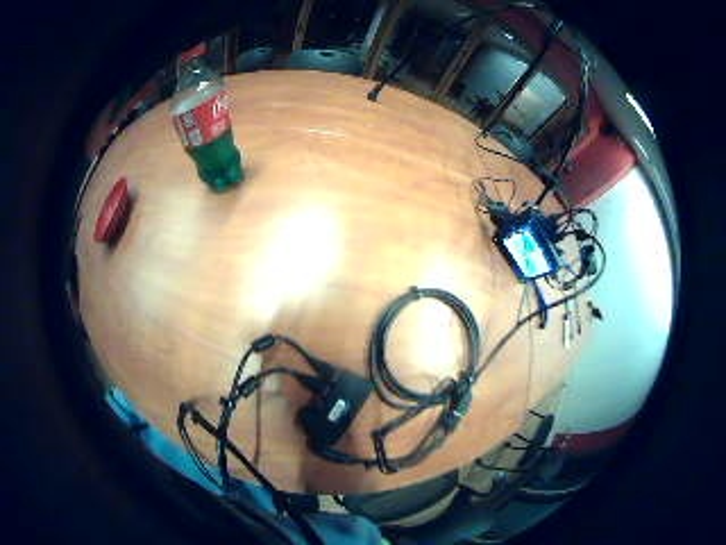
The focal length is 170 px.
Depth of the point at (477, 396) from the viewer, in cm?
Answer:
I'd say 19.2 centimeters.
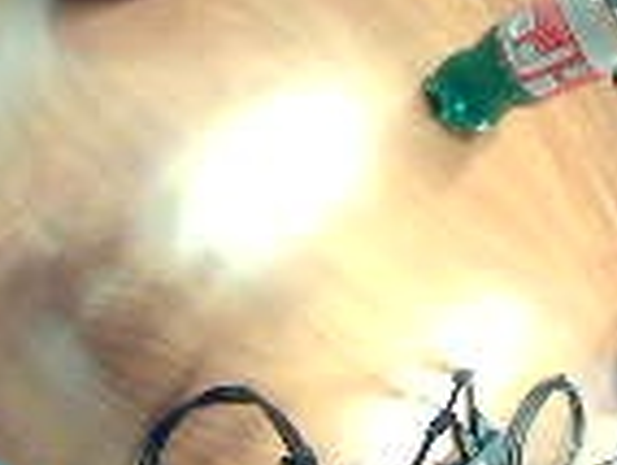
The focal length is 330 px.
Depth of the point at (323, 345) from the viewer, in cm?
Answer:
I'd say 21.2 centimeters.
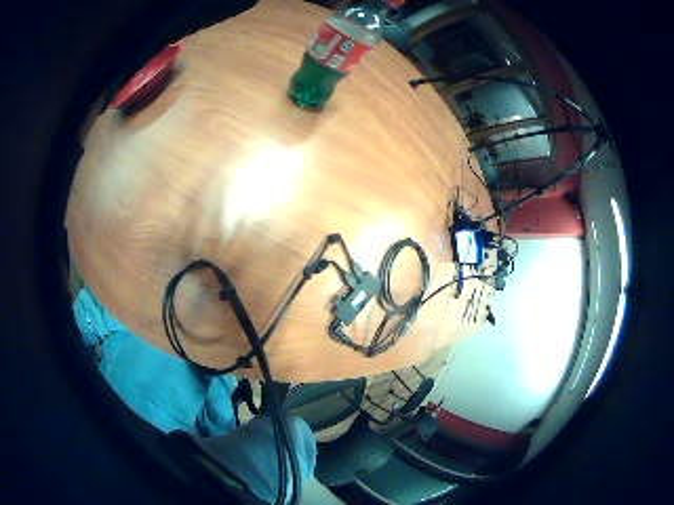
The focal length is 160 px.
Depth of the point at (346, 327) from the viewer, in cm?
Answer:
I'd say 25.0 centimeters.
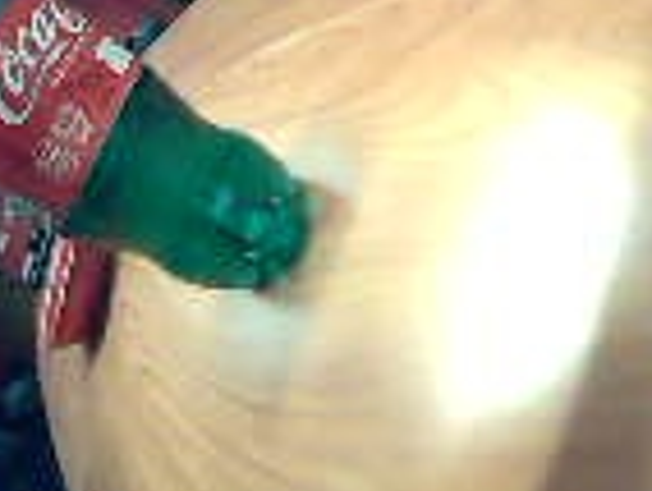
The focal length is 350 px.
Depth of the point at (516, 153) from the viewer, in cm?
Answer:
I'd say 8.9 centimeters.
